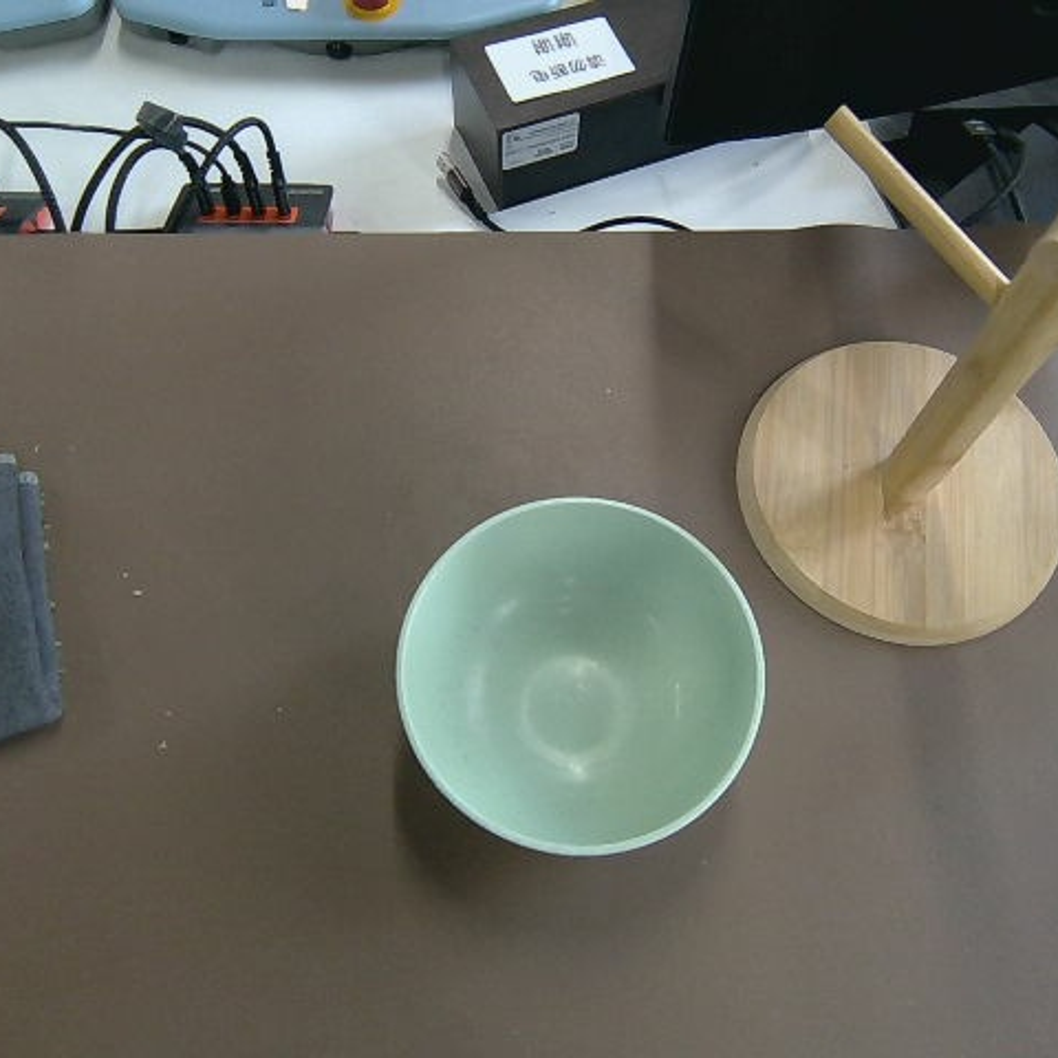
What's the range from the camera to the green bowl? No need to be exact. About 42 cm
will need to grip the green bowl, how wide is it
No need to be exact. About 13 cm
